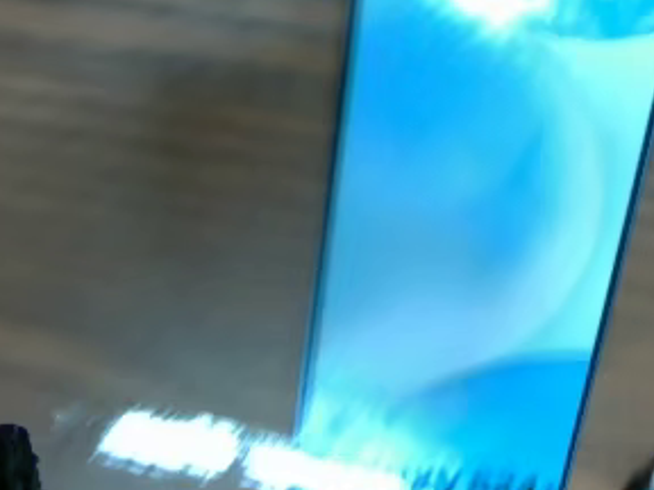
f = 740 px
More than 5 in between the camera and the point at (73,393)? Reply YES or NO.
YES
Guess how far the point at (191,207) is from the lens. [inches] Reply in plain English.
About 7.4 in.
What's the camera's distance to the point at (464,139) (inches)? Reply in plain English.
The depth is 6.7 in.
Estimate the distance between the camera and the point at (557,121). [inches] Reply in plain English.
It's roughly 6.6 in from the lens.
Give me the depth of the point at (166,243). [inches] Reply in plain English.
About 7.6 in from the camera.
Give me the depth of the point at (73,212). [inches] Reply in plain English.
7.5 in.
